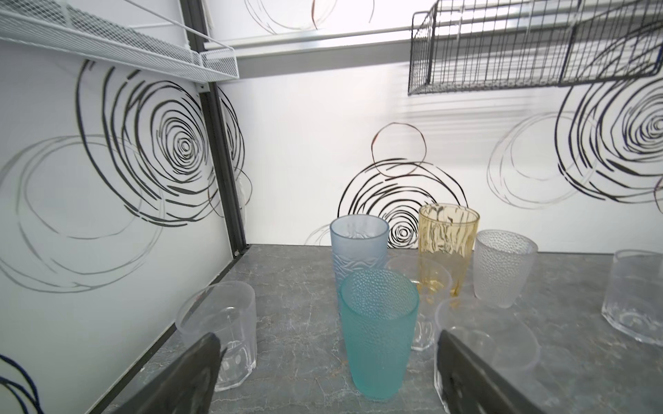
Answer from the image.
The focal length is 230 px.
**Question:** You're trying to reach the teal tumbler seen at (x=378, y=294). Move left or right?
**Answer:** right

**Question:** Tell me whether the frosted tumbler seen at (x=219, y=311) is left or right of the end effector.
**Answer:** left

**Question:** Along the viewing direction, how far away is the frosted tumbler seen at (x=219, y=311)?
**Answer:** ~308mm

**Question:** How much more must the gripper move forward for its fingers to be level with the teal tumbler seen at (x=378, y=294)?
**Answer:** ~145mm

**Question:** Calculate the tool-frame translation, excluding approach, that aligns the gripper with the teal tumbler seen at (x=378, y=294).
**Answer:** right by 62mm, down by 121mm

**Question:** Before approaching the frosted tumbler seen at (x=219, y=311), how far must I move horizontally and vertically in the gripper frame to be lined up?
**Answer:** left by 143mm, down by 162mm

